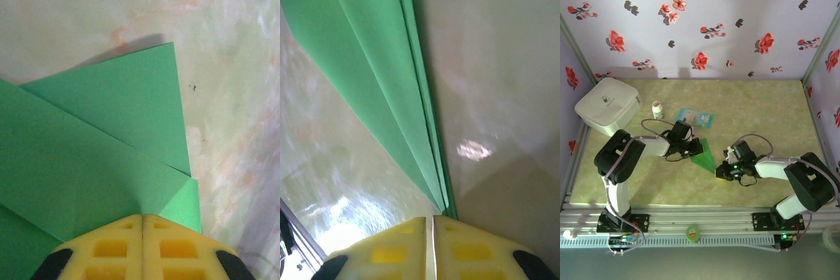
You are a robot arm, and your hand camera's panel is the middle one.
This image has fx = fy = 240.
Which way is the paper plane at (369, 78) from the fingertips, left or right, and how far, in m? left: 0.025 metres
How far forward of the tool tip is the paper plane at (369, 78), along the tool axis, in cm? 2.9 centimetres
